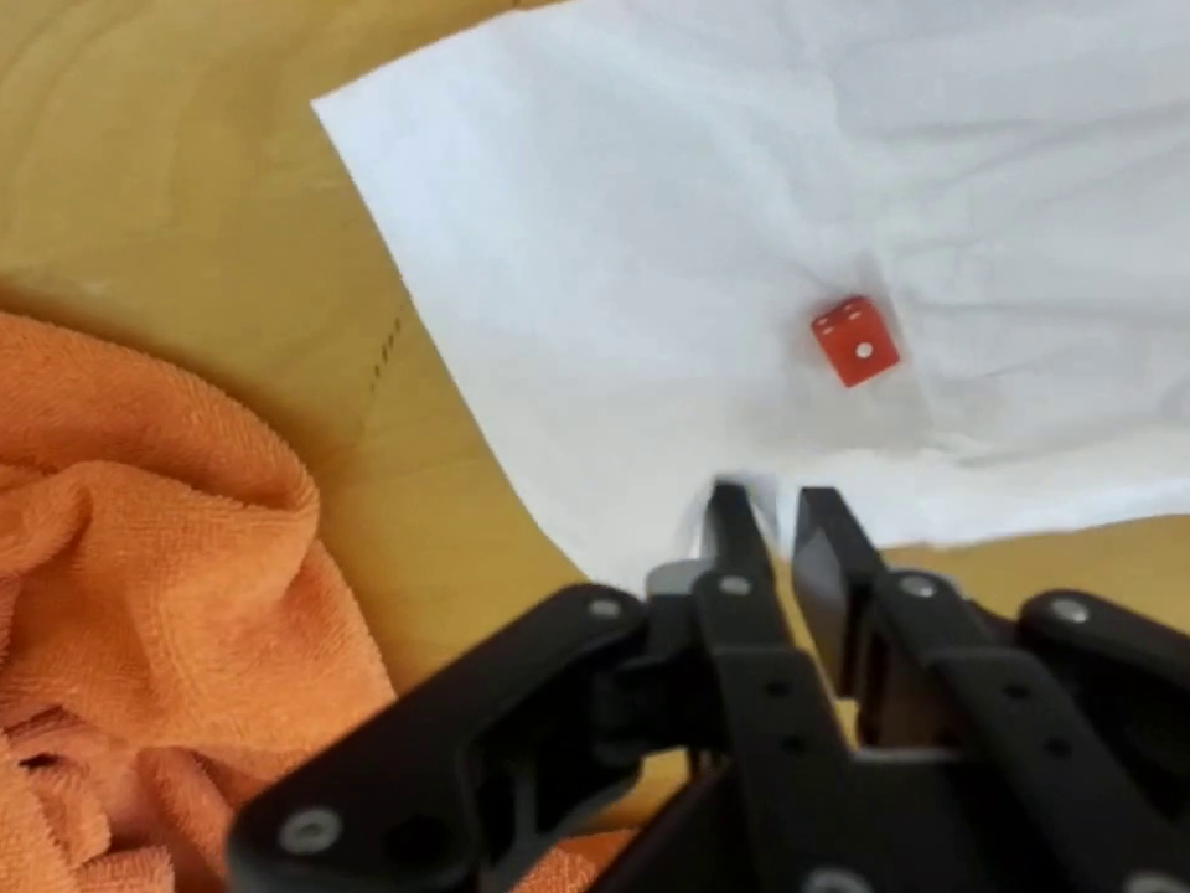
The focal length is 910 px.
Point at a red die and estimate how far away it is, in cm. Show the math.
Pixel: (853, 333)
Edge pixels: (838, 306), (873, 376)
Apparent span = √((873 − 838)² + (376 − 306)²) = 78 px
True span ≈ 1.9 cm
Distance from the camera = focal length × true span / apparent span = 910 × 1.9 / 78 = 22.2 cm
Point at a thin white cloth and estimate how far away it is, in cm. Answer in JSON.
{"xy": [655, 171], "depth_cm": 21.3}
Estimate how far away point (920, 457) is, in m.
0.24
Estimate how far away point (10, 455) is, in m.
0.24
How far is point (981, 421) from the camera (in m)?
0.24
